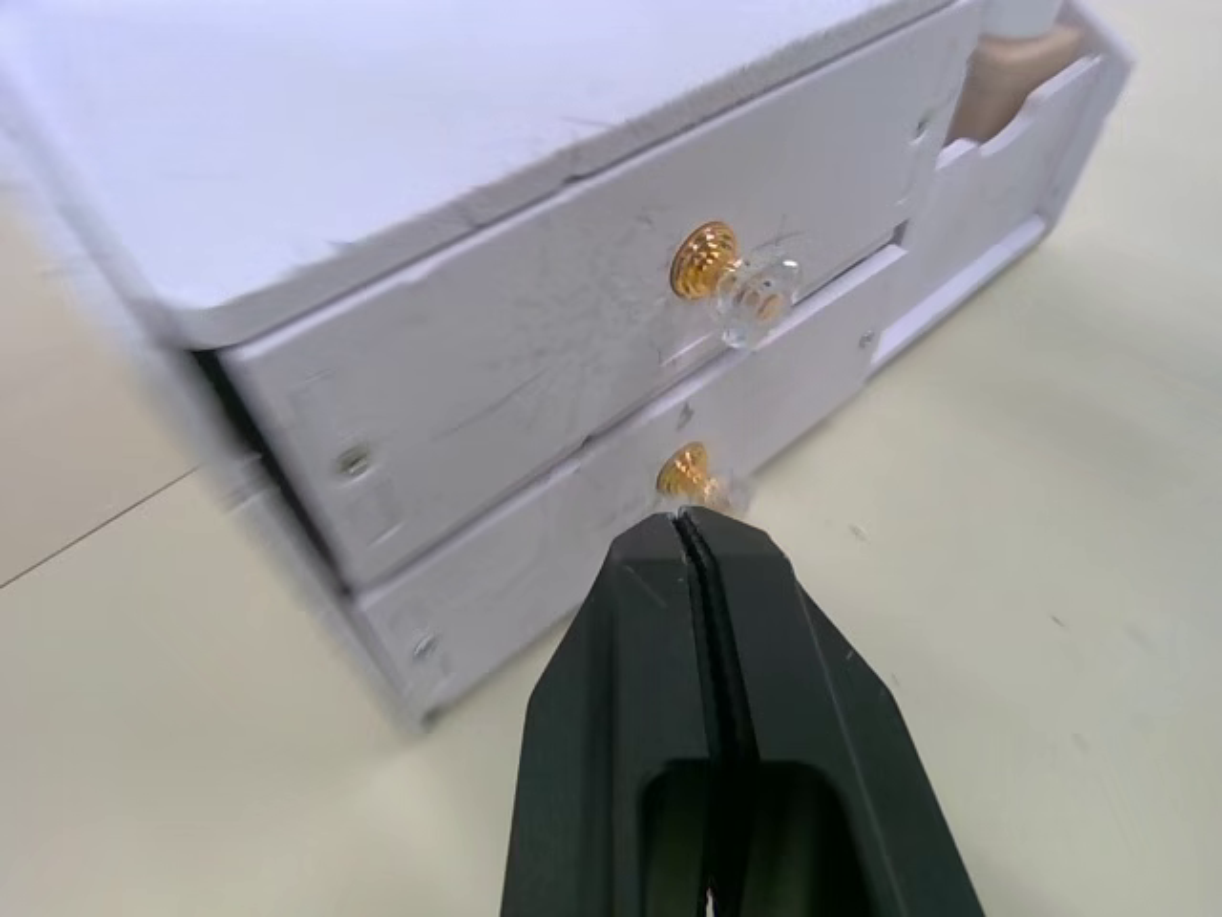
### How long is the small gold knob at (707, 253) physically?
0.014 metres

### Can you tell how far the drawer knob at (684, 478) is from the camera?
0.162 metres

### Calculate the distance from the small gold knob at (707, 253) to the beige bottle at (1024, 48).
0.156 metres

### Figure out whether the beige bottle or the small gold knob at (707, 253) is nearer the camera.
the small gold knob

